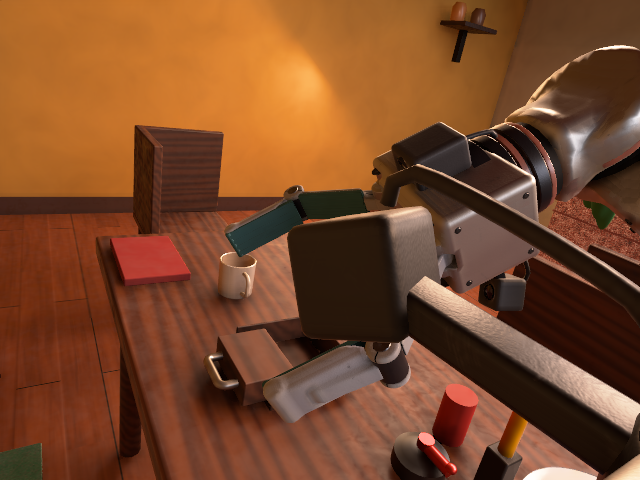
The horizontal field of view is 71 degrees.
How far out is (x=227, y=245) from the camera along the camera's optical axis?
4.568 feet

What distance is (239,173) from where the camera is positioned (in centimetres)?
392.4

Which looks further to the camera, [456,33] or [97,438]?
[456,33]

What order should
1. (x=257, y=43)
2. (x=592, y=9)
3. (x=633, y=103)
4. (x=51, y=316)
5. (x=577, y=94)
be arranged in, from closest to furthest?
1. (x=633, y=103)
2. (x=577, y=94)
3. (x=51, y=316)
4. (x=257, y=43)
5. (x=592, y=9)

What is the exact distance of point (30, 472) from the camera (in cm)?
139.9

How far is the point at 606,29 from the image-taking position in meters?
4.171

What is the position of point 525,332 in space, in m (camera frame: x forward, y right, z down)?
(1.360, 0.629, 0.283)

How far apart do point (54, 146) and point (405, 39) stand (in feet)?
10.368

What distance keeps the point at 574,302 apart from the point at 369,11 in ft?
11.453

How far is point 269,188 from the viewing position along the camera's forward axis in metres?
4.136

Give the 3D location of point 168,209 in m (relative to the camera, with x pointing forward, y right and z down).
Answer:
(2.367, -0.807, -0.162)

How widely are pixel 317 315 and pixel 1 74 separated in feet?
11.726

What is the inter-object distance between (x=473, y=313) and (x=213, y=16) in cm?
373.7

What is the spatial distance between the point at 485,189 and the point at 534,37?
17.983ft

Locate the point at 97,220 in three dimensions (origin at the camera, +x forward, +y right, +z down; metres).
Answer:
(3.319, -1.661, -0.146)

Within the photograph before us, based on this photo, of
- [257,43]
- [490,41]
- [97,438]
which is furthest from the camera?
[490,41]

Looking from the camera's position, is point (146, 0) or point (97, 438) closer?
point (97, 438)

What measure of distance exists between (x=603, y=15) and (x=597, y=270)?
5333mm

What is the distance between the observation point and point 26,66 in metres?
2.877

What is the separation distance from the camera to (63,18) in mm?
2875

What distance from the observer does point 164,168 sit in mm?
2271

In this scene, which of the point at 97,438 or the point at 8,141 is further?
the point at 8,141

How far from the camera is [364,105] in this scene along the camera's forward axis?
4297mm
